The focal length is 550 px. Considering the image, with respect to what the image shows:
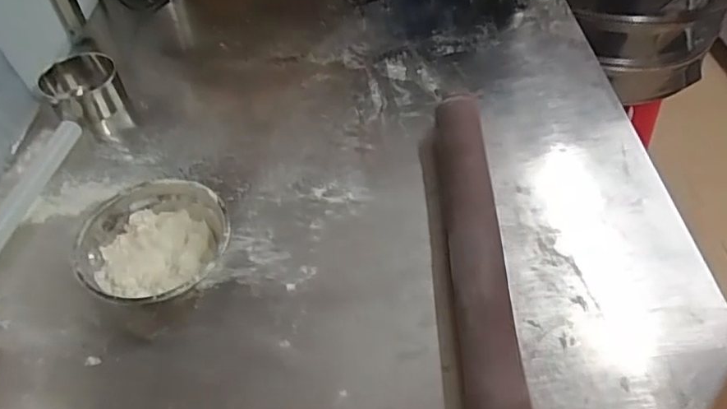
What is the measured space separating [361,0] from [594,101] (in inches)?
16.26

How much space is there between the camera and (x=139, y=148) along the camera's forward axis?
0.701 meters

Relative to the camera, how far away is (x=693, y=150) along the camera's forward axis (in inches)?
74.29

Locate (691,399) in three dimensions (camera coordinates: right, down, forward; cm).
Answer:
(28.2, 16.7, 47.3)

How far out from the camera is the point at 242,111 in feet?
2.382

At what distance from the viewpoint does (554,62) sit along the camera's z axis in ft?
2.607

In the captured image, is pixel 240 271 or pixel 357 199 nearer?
pixel 240 271

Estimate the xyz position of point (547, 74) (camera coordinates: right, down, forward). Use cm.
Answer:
(26.0, -18.4, 77.5)

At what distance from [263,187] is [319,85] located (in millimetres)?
195

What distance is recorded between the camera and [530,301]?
21.46 inches

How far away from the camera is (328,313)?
0.544 metres

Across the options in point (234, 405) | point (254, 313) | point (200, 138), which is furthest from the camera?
point (200, 138)

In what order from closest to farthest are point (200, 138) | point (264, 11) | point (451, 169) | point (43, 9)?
point (451, 169), point (200, 138), point (43, 9), point (264, 11)

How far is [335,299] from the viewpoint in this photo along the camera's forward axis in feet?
1.821

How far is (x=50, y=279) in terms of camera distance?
1.885 feet

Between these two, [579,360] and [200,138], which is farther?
[200,138]

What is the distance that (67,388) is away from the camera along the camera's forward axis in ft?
1.652

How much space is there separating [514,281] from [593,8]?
2.670 feet

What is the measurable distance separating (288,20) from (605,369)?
793 millimetres

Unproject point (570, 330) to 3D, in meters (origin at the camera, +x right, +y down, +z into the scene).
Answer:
(0.197, 0.119, 0.525)

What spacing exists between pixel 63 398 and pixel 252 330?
0.561 ft

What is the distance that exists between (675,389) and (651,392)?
2.1cm

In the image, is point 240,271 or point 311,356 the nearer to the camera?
point 311,356
